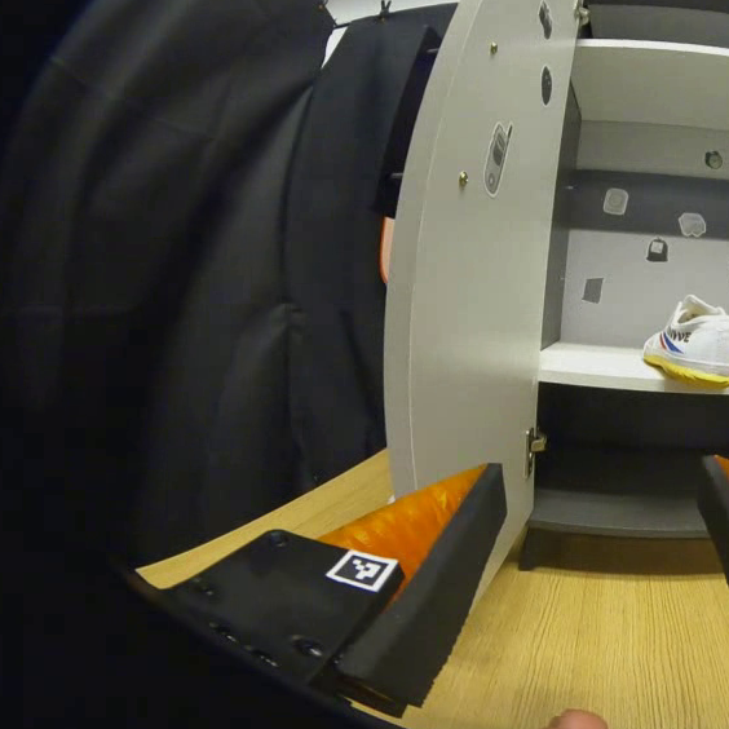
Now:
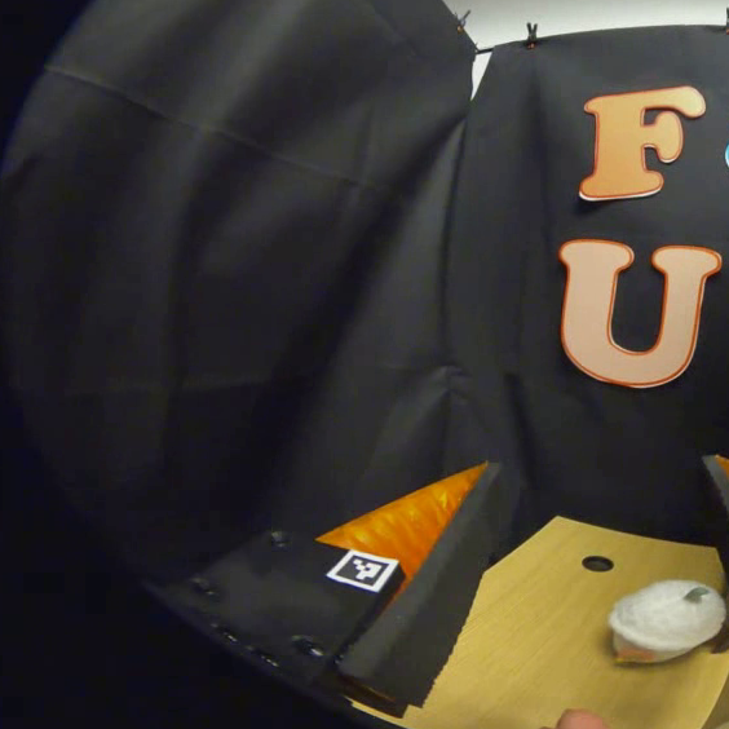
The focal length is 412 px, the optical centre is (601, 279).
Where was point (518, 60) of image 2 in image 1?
[368, 32]
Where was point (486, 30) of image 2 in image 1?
[344, 7]
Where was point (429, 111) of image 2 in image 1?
[282, 79]
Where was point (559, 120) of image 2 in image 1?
[392, 85]
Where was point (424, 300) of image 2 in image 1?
[265, 242]
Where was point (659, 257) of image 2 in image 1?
hidden
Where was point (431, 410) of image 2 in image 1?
[272, 343]
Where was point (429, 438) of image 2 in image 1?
[272, 371]
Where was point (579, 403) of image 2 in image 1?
hidden
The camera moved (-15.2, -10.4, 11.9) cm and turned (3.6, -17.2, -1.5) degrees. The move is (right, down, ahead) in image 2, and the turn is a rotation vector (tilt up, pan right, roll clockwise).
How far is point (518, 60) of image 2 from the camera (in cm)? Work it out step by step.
Match in image 1: (368, 32)
Lens distortion: too large to triangulate
Estimated depth ≈ 97.2 cm
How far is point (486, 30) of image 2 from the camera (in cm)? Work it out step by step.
Match in image 1: (344, 7)
Lens distortion: too large to triangulate
Estimated depth ≈ 103.8 cm
